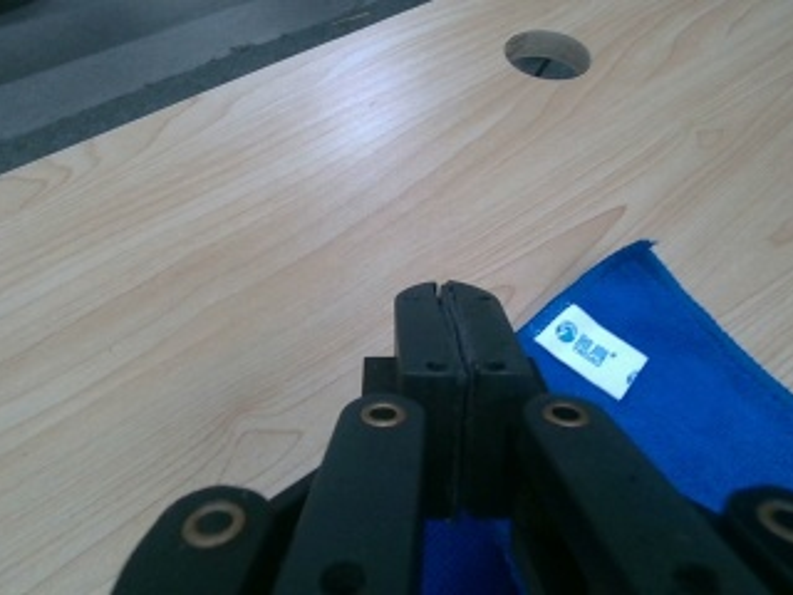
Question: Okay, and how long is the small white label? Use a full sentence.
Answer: A ruler laid along the small white label would read about 3.4 cm.

